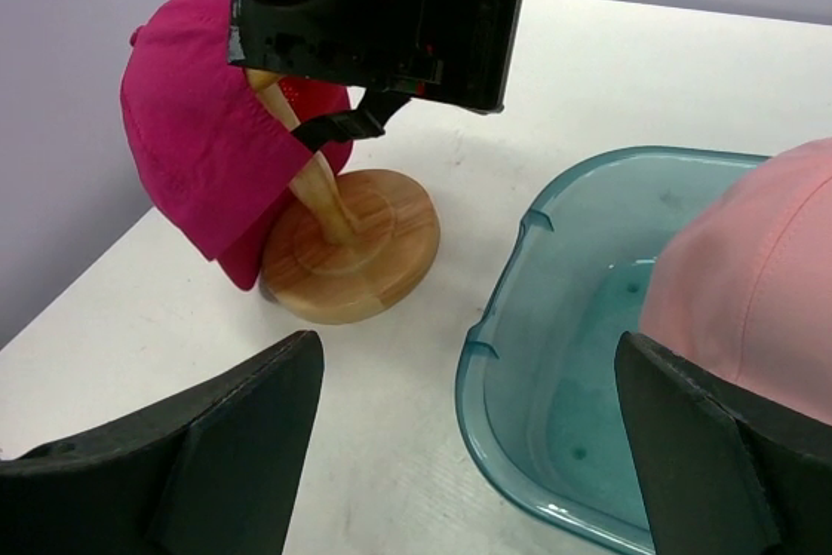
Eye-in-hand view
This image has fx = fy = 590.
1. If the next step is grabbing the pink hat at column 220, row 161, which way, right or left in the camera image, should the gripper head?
left
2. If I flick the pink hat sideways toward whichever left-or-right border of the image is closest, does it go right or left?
left
